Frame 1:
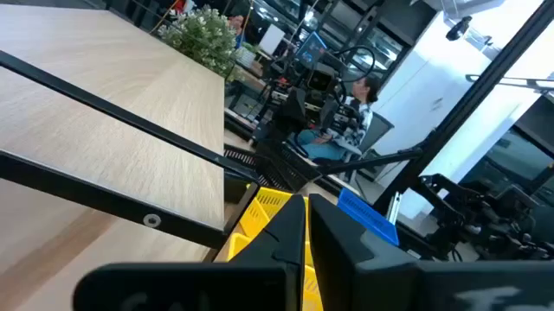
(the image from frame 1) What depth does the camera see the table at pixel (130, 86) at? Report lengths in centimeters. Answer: Looks like 22.7 cm.
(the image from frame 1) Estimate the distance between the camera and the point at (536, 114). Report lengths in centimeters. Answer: 391.3 cm or so.
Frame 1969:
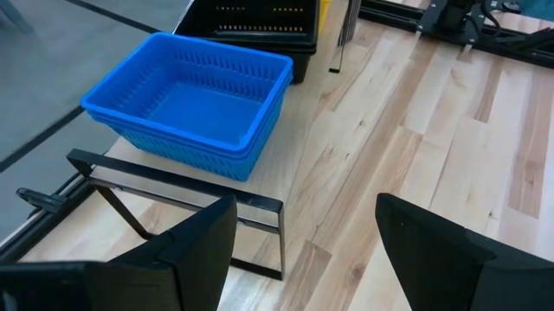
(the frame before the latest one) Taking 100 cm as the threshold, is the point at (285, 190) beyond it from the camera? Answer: Nope
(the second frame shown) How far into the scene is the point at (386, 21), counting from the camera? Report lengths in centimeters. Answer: That's 67.4 cm.
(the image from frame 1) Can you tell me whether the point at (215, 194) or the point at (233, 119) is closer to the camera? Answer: The point at (215, 194) is nearer the lens.
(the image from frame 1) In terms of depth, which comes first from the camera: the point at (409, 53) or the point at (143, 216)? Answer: The point at (143, 216) is in front.
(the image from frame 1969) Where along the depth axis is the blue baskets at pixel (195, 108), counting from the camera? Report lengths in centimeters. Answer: Approximately 30.3 cm.
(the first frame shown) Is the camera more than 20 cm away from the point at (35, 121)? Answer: Nope
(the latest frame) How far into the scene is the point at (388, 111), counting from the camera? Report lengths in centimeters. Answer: About 51.4 cm from the camera.
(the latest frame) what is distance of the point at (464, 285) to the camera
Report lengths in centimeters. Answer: 6.2 cm or so.
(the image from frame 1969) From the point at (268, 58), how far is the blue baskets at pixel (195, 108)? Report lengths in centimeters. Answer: My estimate is 9.6 cm.
